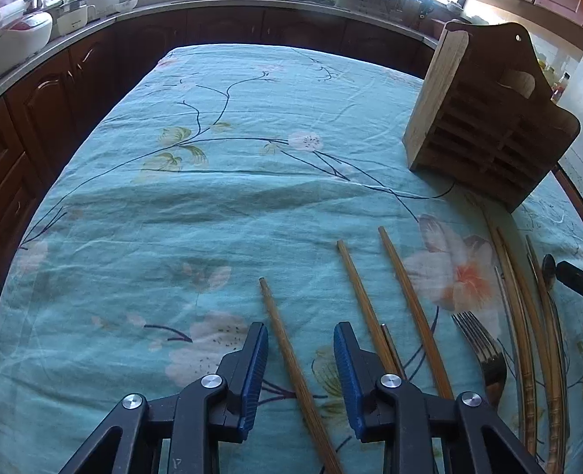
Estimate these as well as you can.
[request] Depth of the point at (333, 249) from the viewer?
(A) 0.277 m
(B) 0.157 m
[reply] B
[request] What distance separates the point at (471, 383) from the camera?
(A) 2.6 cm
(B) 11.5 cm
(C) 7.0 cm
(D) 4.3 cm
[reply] B
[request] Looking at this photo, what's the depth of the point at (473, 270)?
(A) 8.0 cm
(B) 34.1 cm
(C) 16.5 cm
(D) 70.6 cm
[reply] C
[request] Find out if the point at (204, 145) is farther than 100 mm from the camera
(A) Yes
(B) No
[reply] A
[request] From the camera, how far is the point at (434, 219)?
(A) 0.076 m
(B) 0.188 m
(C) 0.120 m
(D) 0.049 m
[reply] B
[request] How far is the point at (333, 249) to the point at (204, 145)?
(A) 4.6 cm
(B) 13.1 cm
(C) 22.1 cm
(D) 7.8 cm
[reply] B
